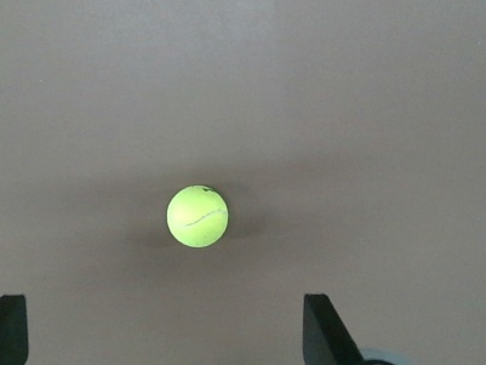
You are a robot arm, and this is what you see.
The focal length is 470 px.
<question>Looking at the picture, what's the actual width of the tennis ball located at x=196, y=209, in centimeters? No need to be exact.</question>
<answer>7 cm</answer>
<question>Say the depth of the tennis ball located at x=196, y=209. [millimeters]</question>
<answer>527 mm</answer>
